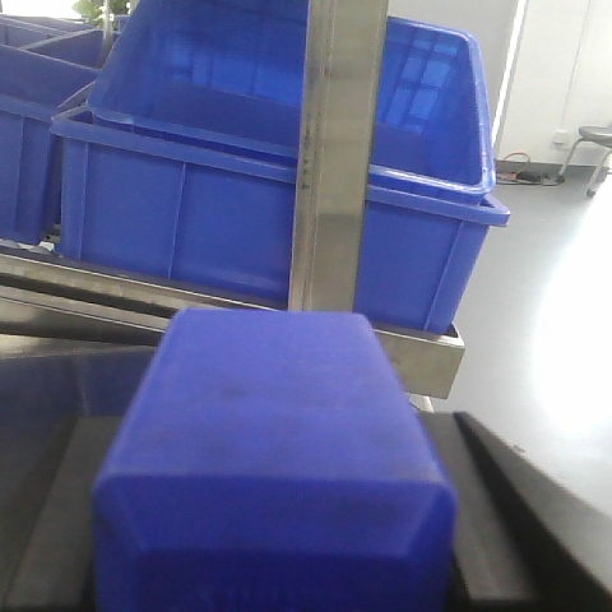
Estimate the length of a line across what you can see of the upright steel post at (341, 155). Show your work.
Physical size ≈ 6.3 cm
Opposite edges: (298, 152), (370, 157)
Size in pixels = sqrt((370 - 298)^2 + (157 - 152)^2) = 72 px
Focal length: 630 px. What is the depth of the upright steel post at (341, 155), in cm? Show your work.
Depth = focal length * physical size / size in pixels = 630 * 6.3 / 72 = 55.1 cm
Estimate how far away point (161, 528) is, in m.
0.070
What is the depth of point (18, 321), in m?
0.658
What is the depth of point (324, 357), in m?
0.101
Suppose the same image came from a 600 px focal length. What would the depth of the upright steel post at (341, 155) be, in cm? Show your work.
Depth = focal length * physical size / size in pixels = 600 * 6.3 / 72 = 52.5 cm
